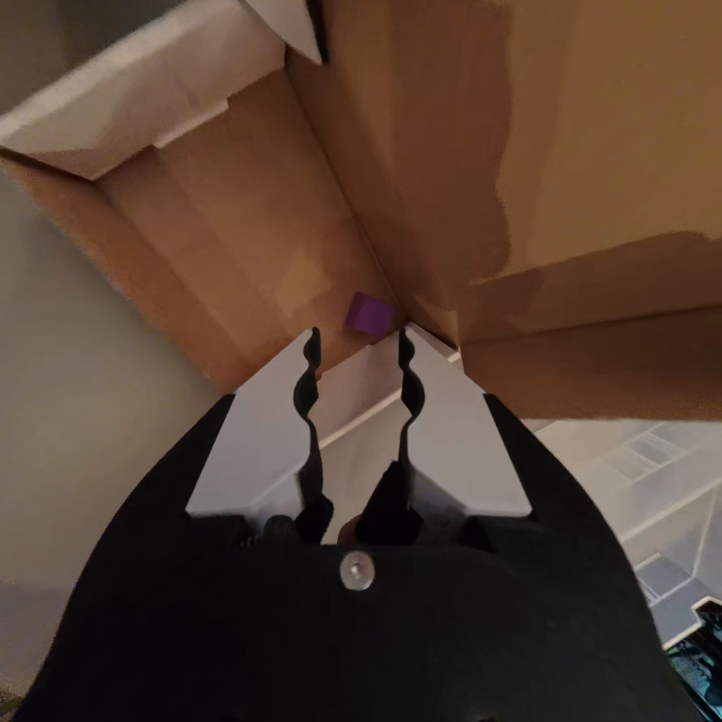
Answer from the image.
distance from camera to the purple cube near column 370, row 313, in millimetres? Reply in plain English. The purple cube near column 370, row 313 has a depth from the camera of 170 mm.
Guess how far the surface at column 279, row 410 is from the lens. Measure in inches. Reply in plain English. The surface at column 279, row 410 appears at a camera distance of 3.4 in.
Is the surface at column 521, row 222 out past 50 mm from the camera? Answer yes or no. Yes
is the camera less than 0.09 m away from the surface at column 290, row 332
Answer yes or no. No
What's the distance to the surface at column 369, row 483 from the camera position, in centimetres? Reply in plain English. From the lens, the surface at column 369, row 483 is about 24.3 cm away.
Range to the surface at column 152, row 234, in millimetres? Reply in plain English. The z-distance from the camera to the surface at column 152, row 234 is 148 mm.
